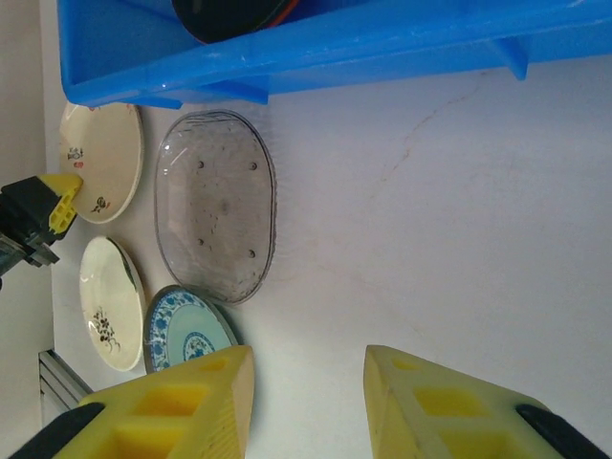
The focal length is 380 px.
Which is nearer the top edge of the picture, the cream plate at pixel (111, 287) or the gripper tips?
the cream plate at pixel (111, 287)
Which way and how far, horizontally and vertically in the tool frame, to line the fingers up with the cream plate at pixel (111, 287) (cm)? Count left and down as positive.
[+23.0, +18.5]
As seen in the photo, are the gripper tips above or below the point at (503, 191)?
below
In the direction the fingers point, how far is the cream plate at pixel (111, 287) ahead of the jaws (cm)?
28.9
